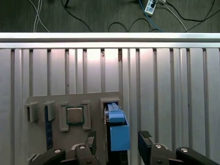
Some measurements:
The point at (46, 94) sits 12 in from the camera.
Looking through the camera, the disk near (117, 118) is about 6 in away.
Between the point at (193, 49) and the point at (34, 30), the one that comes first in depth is the point at (193, 49).
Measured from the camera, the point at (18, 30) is 45 in away.
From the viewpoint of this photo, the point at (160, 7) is 47 in away.
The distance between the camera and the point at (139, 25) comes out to 46 in.
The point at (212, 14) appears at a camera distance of 48 in.
